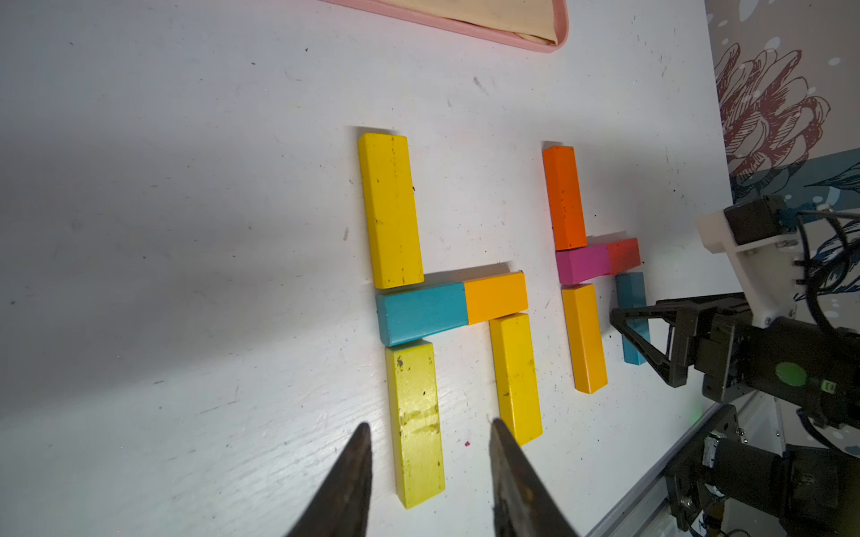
Prompt: Teleop check — nudging the hand 1.4 in forward, would it still be short of the long yellow plank at (413, 399)?
Response: Yep

Prompt: What left/right and up/down correction puts the yellow block at (383, 151) dead ahead of the jaws? Reply in plain English.
Response: Along its own axes, the gripper should go toward the yellow block at (383, 151) by 1.1 in to the left and 2.4 in up.

Prompt: How far laterally do the gripper fingers have to travel to be aligned with the pink tray at (503, 36)? Reply in plain English.
Response: Compared with the fingertips, the pink tray at (503, 36) sits off to the side by 2.5 in to the right.

Prompt: How far sideways must you move the gripper to be aligned with the long yellow plank at (413, 399)? Reply in plain English.
Response: The left-right offset of the long yellow plank at (413, 399) with respect to the end effector is 0.4 in to the left.

Prompt: Lateral offset, tool tip to the teal rectangular block at (416, 314)? Reply in plain English.
Response: The horizontal offset in the image from the tool tip to the teal rectangular block at (416, 314) is 0.3 in to the left.

Prompt: How much do I need to move up or down, in my own frame, to center the gripper on the pink tray at (503, 36)? Reply in plain English.
Response: In the tool frame, the up-or-down offset from the tool line to the pink tray at (503, 36) is 5.2 in up.

